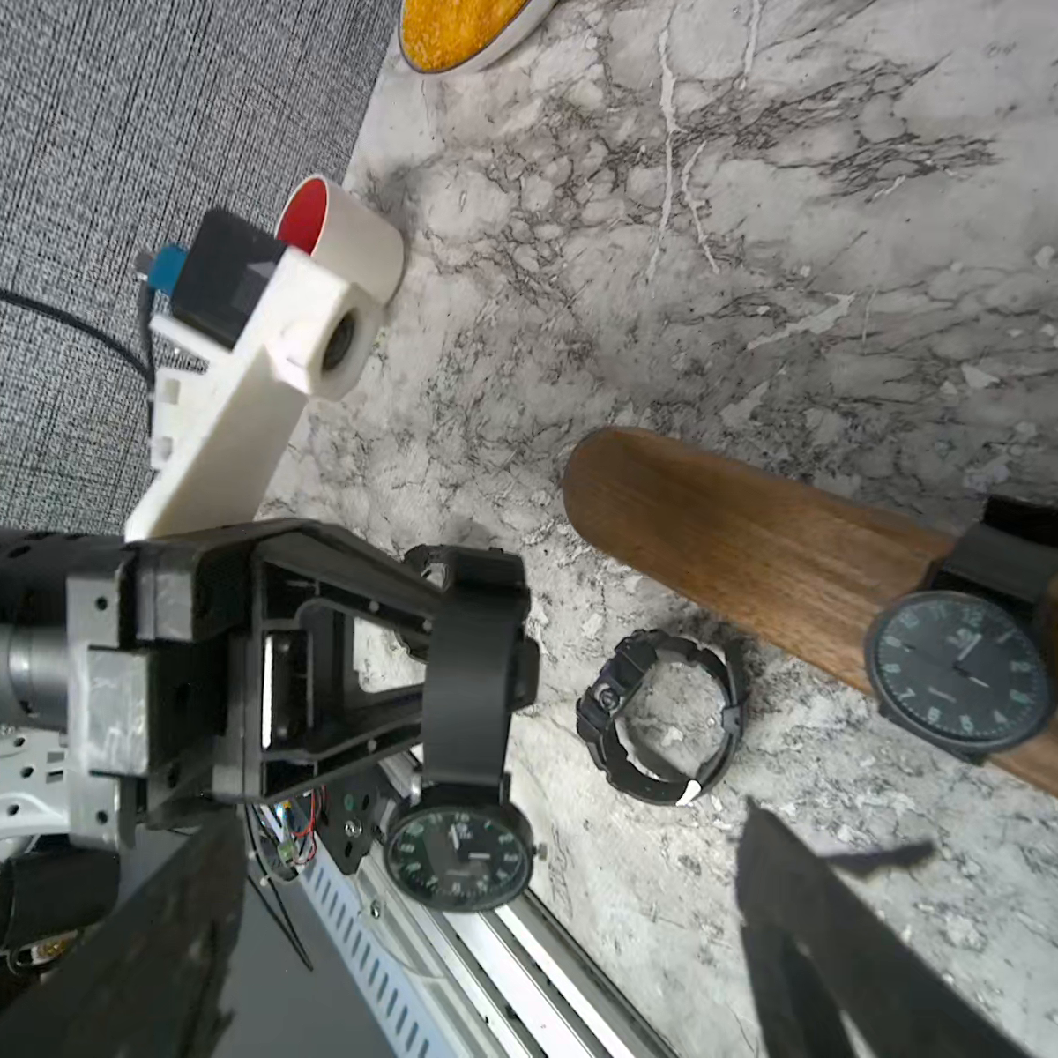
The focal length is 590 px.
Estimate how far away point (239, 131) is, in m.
0.616
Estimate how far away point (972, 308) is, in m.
0.243
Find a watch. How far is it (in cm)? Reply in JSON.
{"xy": [458, 855], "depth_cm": 16.7}
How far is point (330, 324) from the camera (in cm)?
15.2
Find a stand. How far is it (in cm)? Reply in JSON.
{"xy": [766, 568], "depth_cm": 19.6}
